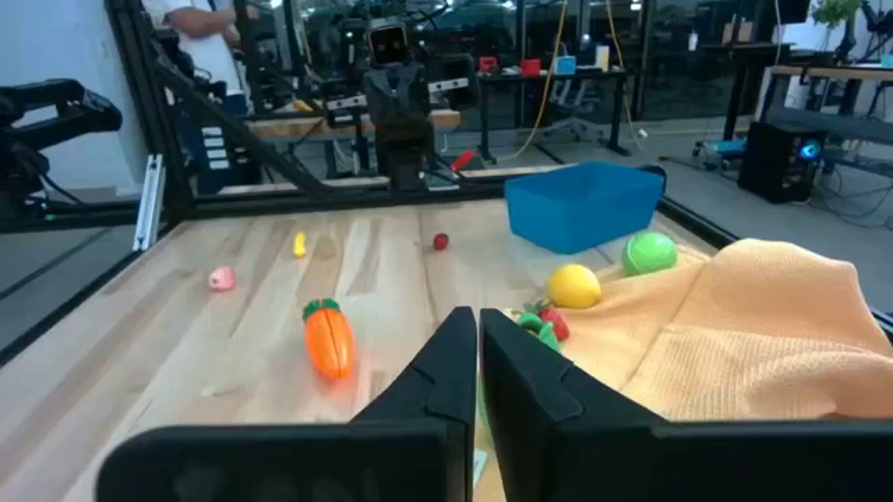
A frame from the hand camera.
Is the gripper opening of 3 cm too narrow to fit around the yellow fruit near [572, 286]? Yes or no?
Yes
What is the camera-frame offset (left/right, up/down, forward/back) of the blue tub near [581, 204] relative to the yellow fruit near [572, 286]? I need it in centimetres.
3.8 cm right, 8.6 cm up, 10.1 cm forward
